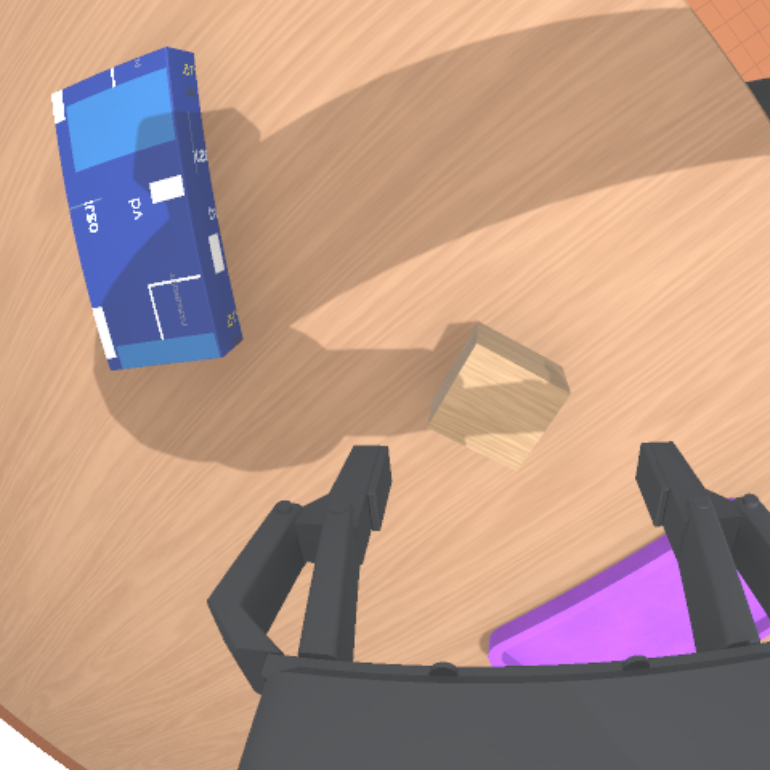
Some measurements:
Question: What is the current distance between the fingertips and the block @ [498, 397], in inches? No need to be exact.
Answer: 2 inches away.

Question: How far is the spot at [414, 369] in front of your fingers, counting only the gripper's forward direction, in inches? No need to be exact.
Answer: Something like 3 inches.

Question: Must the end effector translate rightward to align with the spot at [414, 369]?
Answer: No.

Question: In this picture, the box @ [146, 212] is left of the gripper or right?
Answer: Left, no doubt.

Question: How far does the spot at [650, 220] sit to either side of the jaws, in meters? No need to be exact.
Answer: About 0.06 meters to the right.

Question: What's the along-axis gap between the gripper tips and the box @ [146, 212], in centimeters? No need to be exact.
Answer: The box @ [146, 212]: 6 centimeters.

